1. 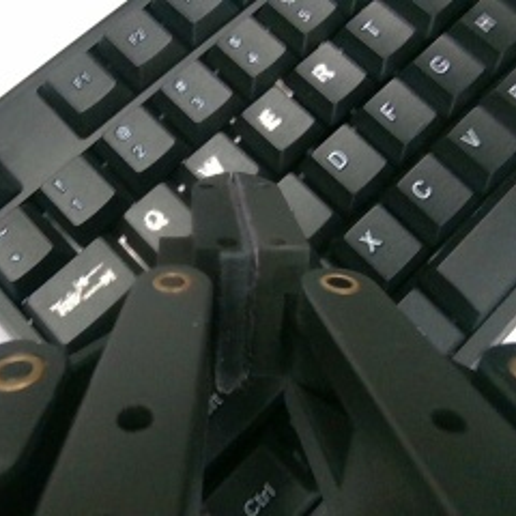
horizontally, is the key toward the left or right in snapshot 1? left
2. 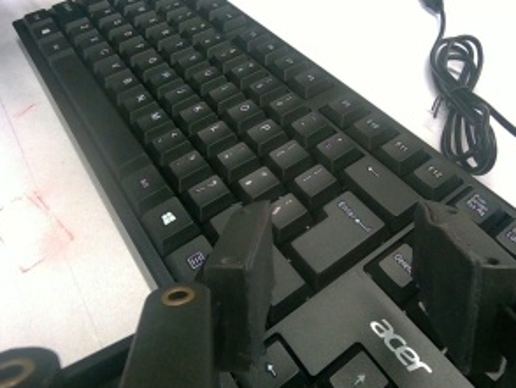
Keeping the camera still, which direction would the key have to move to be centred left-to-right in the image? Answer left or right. left
